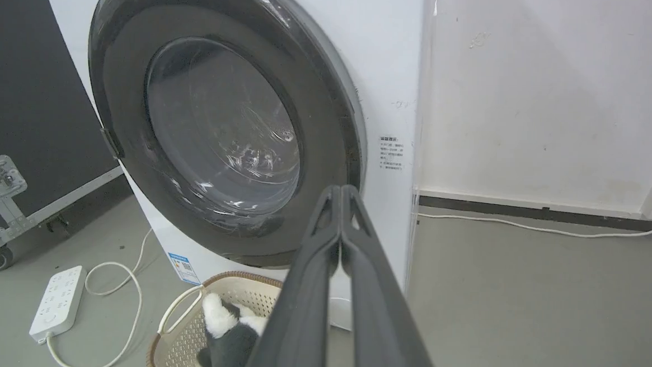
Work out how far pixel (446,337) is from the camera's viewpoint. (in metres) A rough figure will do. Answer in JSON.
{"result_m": 0.61}

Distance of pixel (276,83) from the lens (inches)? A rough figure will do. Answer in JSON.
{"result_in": 13}

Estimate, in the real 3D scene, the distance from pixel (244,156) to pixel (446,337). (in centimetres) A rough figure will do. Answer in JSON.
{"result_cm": 58}

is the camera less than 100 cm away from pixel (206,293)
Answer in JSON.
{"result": true}

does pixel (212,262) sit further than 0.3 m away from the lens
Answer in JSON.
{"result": true}

